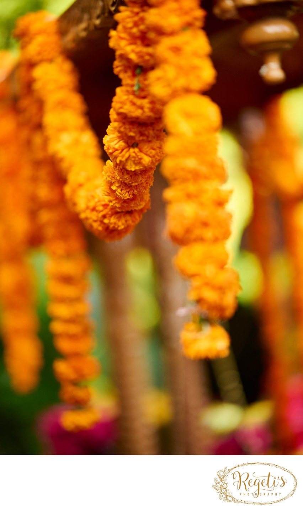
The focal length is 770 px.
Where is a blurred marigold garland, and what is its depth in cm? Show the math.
Location: (58, 236)
Opposite edges: (27, 15), (83, 426)
Size in pixels = √((83 − 27)² + (426 − 15)²) = 415 px
Actual size ≈ 54.0 cm
Distance from the camera = focal length × actual size / size in pixels = 770 × 54.0 / 415 = 100.2 cm
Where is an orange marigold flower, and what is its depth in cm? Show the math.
Location: (179, 79)
Opposite edges: (149, 86), (215, 71)
Size in pixels = √((215 − 149)² + (86 − 71)²) = 68 px
Actual size ≈ 6.4 cm
Distance from the camera = focal length × actual size / size in pixels = 770 × 6.4 / 68 = 72.5 cm
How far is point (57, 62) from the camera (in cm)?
94.2
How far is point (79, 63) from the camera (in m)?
0.94
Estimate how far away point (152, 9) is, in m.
0.73
